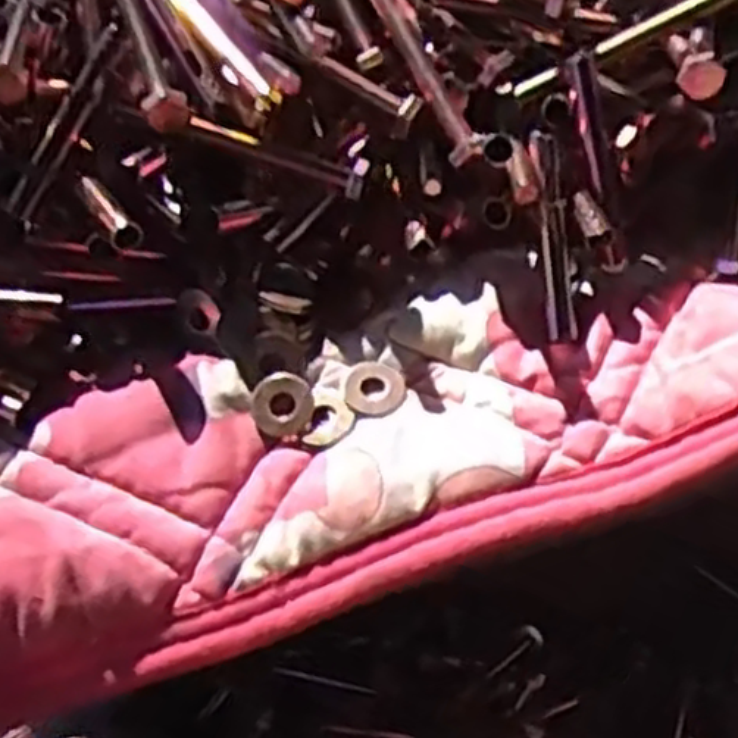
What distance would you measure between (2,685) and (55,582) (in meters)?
0.041

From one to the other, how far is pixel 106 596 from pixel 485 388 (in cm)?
16.2

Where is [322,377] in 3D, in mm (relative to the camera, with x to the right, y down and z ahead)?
(-17, 4, 422)

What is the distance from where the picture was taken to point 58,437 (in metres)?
0.413

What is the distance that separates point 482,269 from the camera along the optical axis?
440mm

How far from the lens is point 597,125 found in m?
0.421

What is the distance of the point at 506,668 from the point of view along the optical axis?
2.293 feet

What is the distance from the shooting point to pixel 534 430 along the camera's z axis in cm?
40.1

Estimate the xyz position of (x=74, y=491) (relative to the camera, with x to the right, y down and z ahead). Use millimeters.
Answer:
(-109, 47, 401)

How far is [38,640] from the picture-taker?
1.255ft

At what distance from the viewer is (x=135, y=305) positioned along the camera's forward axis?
445mm

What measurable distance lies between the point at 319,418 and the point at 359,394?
18 millimetres

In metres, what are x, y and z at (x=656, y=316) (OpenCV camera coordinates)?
(0.117, -0.020, 0.417)

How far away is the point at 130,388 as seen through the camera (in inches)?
16.41

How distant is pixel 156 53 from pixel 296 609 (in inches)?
9.08

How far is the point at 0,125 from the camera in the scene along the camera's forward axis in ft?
1.455

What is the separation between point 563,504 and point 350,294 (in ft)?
0.418
